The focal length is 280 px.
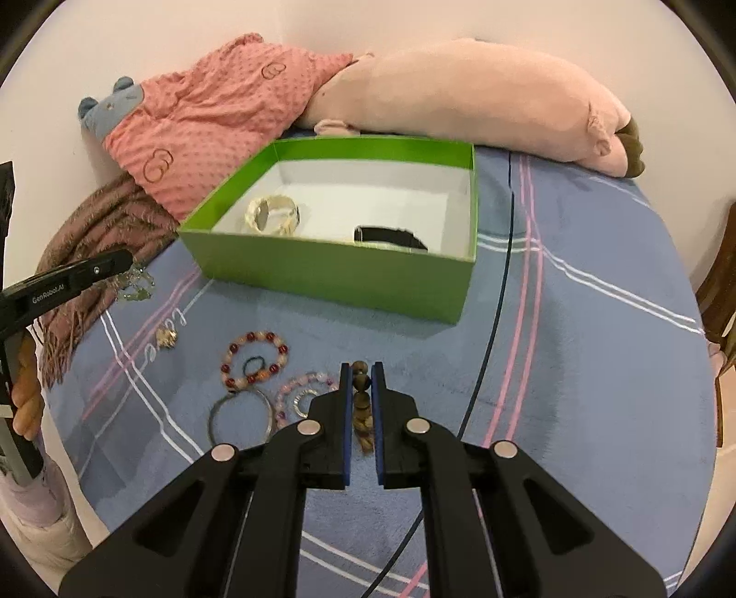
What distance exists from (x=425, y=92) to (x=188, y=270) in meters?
0.454

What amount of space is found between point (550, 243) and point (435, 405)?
229 millimetres

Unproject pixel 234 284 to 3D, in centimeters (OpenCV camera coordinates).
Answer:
(-13.7, -1.8, 27.9)

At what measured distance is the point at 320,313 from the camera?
24.3 cm

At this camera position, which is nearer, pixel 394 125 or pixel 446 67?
pixel 446 67

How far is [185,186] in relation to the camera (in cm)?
33.2

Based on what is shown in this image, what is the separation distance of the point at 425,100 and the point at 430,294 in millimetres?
379

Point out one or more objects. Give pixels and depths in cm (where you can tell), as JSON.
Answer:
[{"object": "cream watch", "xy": [274, 215], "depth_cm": 34.5}, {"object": "black watch", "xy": [391, 238]}]

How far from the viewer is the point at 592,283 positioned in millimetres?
227

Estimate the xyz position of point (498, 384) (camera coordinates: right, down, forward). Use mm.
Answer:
(100, 62, 186)

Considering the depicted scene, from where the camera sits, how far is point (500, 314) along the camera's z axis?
0.731 feet

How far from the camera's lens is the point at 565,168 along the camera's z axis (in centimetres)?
38.3

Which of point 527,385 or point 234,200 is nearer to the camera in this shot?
point 527,385

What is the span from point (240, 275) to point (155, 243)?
0.205m

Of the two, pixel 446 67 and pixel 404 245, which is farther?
pixel 446 67

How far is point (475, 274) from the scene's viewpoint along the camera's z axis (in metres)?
0.252

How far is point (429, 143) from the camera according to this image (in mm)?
291

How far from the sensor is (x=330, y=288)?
0.764ft
